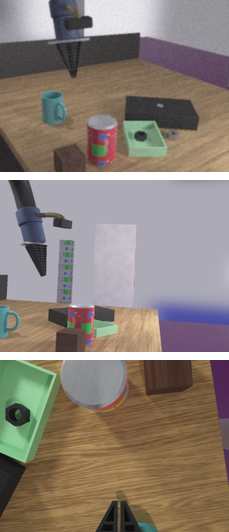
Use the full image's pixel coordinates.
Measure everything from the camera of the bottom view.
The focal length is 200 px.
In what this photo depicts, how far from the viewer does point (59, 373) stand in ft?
1.055

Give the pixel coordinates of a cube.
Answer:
(168,368)

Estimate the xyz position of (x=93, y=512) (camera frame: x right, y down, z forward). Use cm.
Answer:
(-3.6, 11.2, 34.6)

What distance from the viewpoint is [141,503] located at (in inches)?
13.24

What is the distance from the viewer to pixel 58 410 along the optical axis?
0.329 m

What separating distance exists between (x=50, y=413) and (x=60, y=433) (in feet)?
0.125

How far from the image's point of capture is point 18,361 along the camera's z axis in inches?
11.73

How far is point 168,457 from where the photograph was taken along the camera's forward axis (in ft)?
1.058

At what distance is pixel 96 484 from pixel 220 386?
0.941m

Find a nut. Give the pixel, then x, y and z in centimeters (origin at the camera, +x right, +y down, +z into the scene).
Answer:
(12, 414), at (-16.8, -5.1, 32.6)

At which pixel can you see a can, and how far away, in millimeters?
(95, 376), 209 millimeters

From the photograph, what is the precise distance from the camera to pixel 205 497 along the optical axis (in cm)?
32.6

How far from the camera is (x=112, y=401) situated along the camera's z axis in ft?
0.704

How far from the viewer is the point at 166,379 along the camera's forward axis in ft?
0.834

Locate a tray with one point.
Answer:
[8,391]

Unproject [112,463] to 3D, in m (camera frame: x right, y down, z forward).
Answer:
(-0.004, 0.029, 0.332)

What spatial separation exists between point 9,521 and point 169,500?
0.283 meters
